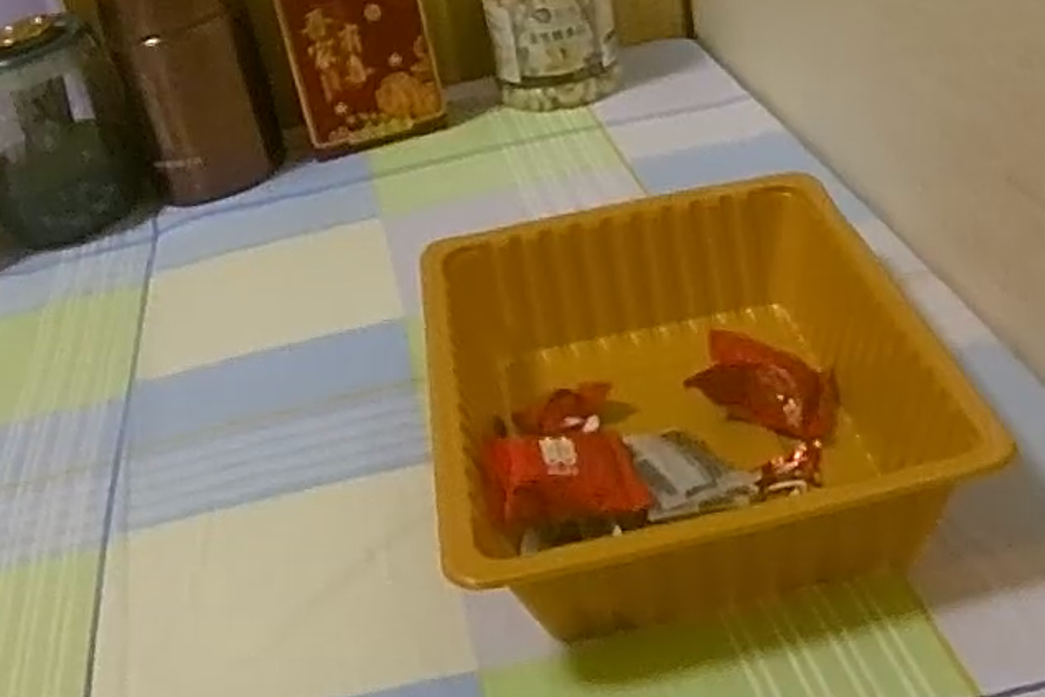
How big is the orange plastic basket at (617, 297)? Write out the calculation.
Actual size ≈ 21.6 cm
Edges: (433, 457), (948, 351)
Size in the image = √((948 − 433)² + (457 − 351)²) = 526 px
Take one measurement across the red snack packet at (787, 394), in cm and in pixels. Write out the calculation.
Actual size ≈ 6.3 cm
Edges: (711, 364), (835, 414)
Size in the image = √((835 − 711)² + (414 − 364)²) = 134 px
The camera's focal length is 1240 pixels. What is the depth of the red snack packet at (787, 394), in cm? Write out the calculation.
Distance from the camera = focal length × actual size / size in the image = 1240 × 6.3 / 134 = 58.3 cm
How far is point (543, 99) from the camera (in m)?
0.93
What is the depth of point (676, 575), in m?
0.46
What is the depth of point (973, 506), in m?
0.52
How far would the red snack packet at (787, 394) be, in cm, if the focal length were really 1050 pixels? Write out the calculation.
Distance from the camera = focal length × actual size / size in the image = 1050 × 6.3 / 134 = 49.4 cm
